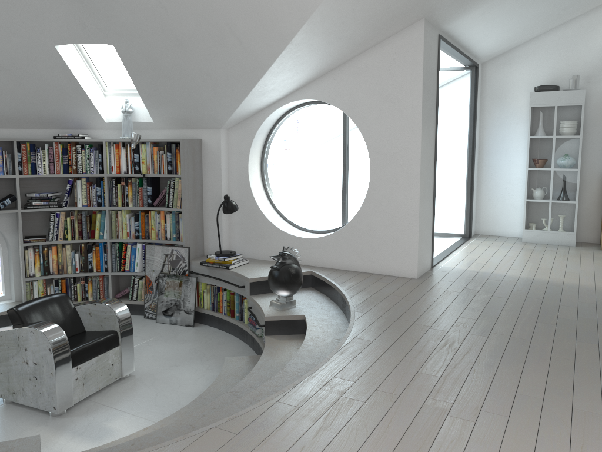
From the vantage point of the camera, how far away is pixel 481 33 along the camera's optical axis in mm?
5942

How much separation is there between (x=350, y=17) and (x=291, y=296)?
243cm

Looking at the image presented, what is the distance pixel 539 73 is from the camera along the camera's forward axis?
23.3 feet

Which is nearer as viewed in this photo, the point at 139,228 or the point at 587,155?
the point at 139,228

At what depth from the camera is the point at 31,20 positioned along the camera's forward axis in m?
4.65

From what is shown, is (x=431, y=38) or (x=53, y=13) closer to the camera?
(x=53, y=13)

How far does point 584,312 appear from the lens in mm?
4060

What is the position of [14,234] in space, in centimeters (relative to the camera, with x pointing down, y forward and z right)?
(28, 601, -330)

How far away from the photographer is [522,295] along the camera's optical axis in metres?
4.53

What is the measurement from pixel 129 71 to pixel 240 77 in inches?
48.7

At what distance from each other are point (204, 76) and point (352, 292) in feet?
8.08

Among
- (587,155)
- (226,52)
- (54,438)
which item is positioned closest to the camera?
(54,438)

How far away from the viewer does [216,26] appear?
4.29m

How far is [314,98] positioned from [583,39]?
3952 millimetres

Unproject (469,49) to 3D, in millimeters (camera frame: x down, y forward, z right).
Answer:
(-1981, 6411, 2072)

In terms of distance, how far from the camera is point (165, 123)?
6.03 m

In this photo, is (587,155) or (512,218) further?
(512,218)

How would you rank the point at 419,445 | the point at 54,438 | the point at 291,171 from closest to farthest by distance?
the point at 419,445
the point at 54,438
the point at 291,171

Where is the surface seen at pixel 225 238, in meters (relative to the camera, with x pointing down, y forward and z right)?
(0.32, 6.05, -0.88)

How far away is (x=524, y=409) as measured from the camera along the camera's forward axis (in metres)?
2.55

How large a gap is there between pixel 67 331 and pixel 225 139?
2.65 m

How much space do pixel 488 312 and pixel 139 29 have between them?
149 inches

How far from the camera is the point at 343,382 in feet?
9.33
